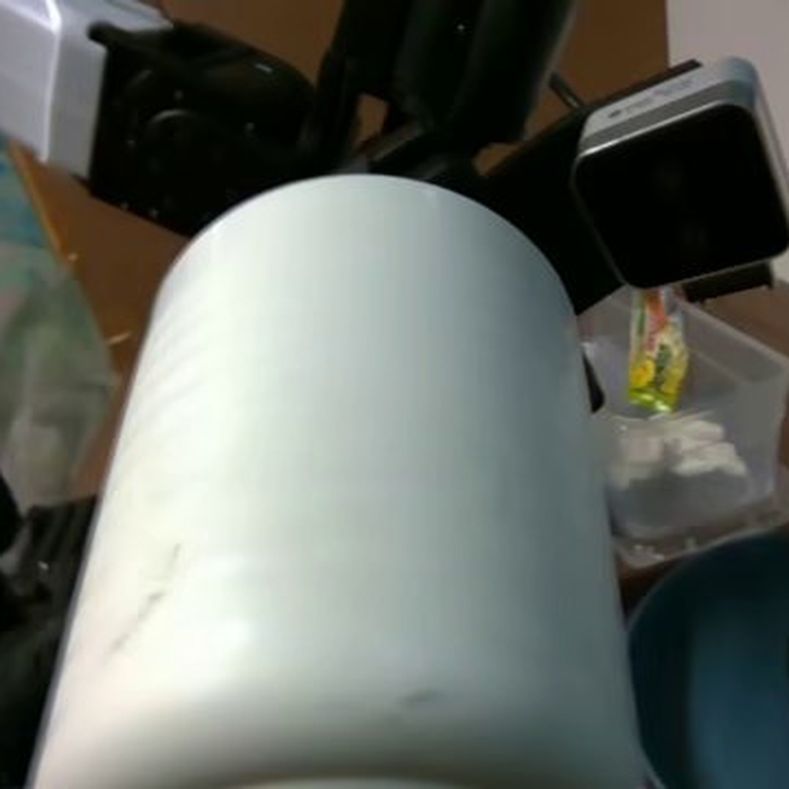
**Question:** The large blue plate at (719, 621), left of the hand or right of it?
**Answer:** right

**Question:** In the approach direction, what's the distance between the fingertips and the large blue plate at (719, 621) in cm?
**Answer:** 22.7

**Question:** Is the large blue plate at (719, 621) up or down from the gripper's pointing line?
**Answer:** down

